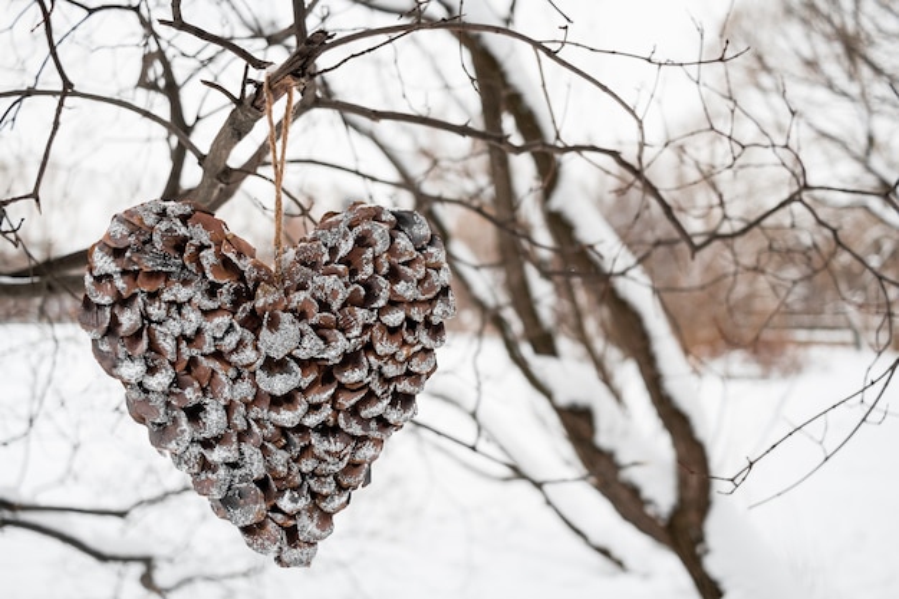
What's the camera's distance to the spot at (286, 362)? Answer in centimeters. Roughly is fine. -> Close to 66 cm.
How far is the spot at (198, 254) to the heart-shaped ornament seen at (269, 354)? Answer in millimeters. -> That's roughly 66 mm.
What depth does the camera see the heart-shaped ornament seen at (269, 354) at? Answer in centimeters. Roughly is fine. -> I'd estimate 66 cm.
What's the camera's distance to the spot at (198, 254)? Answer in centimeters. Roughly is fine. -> Roughly 64 cm.
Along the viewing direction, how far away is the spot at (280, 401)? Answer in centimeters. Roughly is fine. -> Roughly 67 cm from the viewpoint.
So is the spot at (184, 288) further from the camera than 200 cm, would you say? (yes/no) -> no
